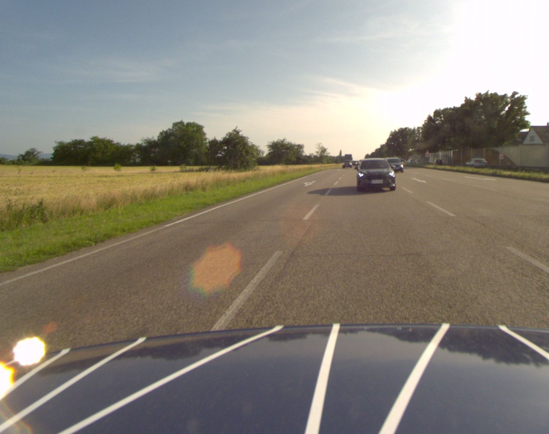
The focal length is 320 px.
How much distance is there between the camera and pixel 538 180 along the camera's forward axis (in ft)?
48.9

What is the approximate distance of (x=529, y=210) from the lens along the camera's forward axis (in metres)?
7.80

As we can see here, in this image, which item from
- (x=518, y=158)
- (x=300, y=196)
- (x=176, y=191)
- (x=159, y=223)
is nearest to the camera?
(x=159, y=223)

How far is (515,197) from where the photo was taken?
33.6 feet

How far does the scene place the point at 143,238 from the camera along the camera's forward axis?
8492mm

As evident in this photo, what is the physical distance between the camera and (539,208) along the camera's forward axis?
26.2ft

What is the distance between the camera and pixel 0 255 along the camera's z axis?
7673mm

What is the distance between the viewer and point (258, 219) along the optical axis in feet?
32.3

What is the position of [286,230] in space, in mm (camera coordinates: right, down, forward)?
(365, 313, 8024)

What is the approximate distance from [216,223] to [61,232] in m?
3.78

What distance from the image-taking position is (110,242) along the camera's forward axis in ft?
26.4

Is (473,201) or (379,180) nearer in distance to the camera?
(473,201)

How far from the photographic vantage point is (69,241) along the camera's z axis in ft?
25.9

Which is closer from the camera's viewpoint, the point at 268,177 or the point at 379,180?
the point at 379,180

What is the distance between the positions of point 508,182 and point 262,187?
45.1 feet

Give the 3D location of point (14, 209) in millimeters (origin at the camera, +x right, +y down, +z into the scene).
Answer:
(-6957, -331, 10566)

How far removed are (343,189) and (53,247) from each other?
1185 centimetres

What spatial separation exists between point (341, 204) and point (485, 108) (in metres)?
57.7

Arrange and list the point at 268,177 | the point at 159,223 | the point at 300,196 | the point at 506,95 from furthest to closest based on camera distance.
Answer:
1. the point at 506,95
2. the point at 268,177
3. the point at 300,196
4. the point at 159,223

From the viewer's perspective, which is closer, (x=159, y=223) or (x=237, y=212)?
(x=159, y=223)

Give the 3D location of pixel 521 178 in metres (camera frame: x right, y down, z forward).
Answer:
(14.58, -2.08, 16.69)

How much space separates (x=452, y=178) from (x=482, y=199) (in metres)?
10.3

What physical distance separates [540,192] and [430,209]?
6127 mm
